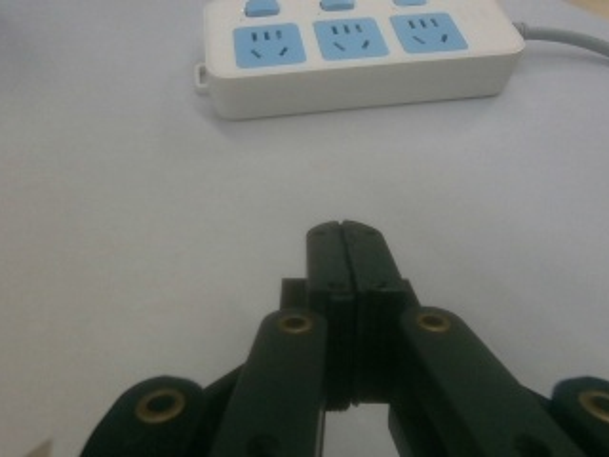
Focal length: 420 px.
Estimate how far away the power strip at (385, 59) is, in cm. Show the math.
True size ≈ 16.0 cm
Edge pixels: (206, 59), (516, 59)
Apparent size = 516 − 206 = 310 px
Distance = focal length × true size / apparent size = 420 × 16.0 / 310 = 21.7 cm
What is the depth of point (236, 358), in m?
0.158
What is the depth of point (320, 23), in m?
0.220
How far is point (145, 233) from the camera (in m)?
0.186
